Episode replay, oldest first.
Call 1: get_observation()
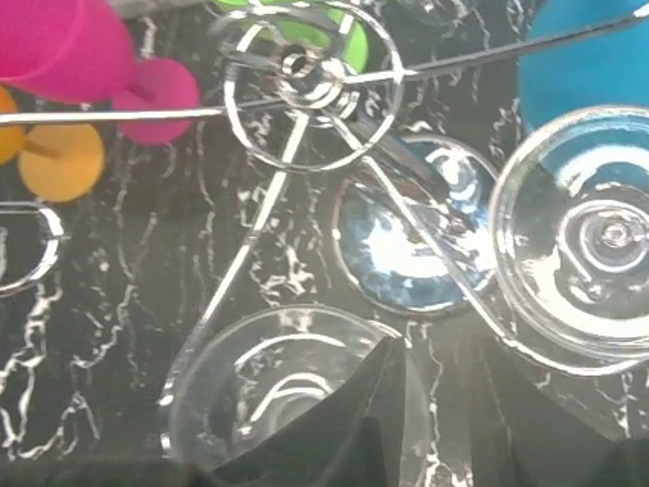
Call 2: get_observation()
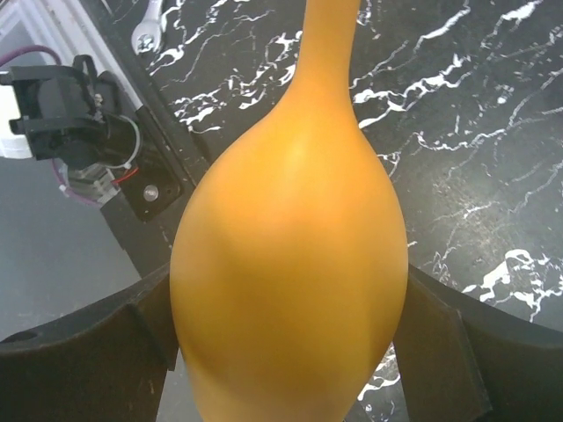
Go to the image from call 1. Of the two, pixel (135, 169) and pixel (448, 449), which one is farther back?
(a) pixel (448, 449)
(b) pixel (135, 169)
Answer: (b)
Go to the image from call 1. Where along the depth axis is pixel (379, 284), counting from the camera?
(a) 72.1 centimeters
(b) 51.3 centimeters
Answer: (b)
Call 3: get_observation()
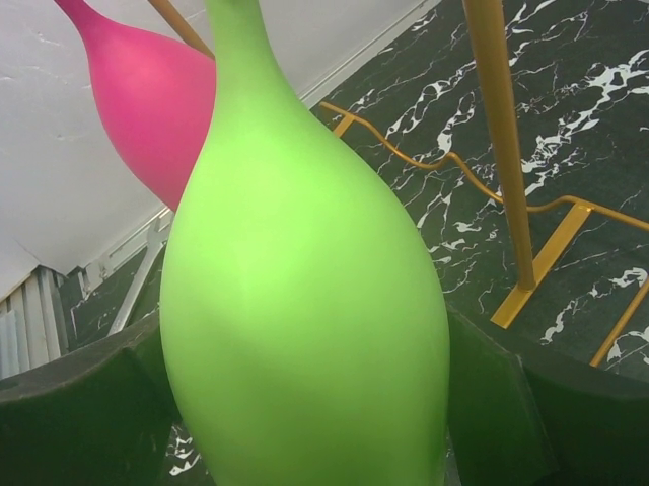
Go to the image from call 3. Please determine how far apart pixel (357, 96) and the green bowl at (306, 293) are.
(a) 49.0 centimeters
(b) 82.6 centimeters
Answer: (a)
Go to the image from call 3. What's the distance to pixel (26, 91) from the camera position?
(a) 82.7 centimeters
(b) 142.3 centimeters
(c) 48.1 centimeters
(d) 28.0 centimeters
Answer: (c)
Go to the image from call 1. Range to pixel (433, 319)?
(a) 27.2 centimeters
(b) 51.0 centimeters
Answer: (b)
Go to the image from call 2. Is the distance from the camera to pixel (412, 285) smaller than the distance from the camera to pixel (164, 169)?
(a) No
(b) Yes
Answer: (b)
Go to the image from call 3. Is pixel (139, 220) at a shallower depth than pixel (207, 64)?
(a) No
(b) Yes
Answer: (a)
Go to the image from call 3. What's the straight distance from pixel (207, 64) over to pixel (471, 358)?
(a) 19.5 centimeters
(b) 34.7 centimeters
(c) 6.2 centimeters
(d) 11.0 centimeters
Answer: (a)
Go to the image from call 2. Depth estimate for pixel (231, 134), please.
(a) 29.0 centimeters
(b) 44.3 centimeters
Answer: (b)
